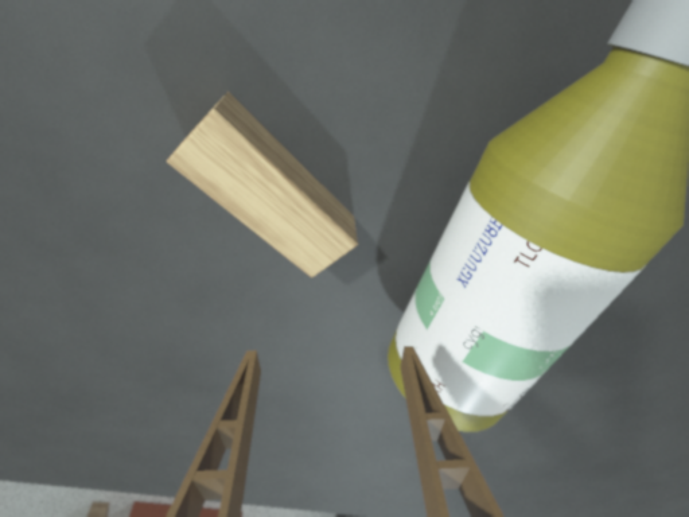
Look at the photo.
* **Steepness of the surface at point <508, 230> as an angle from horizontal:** 55 deg
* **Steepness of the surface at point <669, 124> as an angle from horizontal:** 32 deg
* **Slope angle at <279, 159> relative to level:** 89 deg
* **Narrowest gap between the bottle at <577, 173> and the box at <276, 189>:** 0.035m
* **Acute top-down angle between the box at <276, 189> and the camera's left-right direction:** 49 deg
